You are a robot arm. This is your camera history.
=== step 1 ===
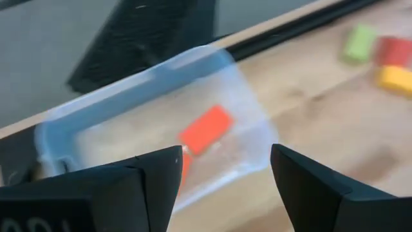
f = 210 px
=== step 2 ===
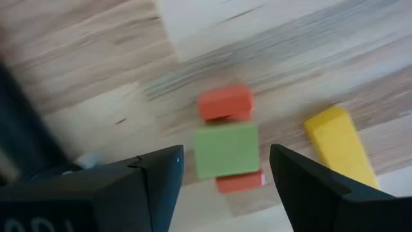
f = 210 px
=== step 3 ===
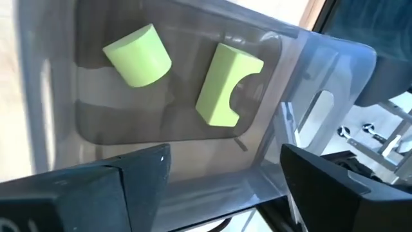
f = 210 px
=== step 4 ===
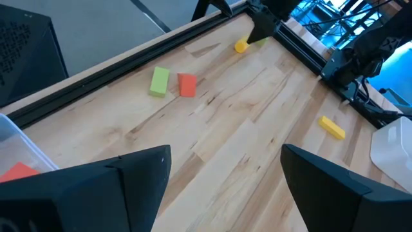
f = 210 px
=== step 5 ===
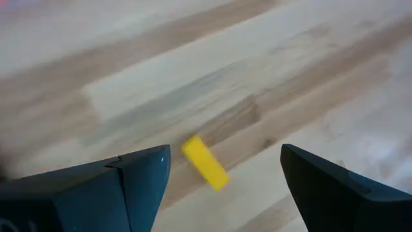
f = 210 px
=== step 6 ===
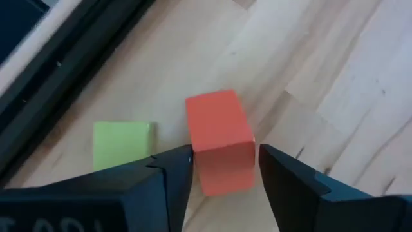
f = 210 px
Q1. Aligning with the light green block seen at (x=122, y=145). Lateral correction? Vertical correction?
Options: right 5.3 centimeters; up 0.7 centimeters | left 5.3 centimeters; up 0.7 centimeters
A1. left 5.3 centimeters; up 0.7 centimeters

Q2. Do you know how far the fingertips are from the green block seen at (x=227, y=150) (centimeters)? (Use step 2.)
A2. 0.9 centimeters

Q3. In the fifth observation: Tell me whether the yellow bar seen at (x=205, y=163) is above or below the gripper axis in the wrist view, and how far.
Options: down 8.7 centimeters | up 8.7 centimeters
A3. down 8.7 centimeters

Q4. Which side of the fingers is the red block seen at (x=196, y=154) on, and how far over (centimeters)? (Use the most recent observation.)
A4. Left 1.6 centimeters

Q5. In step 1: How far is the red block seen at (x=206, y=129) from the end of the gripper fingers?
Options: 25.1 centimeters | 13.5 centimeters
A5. 13.5 centimeters

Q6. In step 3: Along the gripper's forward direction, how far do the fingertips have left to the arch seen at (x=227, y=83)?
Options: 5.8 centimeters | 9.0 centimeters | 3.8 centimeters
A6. 5.8 centimeters

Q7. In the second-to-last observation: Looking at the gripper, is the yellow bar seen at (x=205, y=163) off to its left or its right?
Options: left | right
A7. left

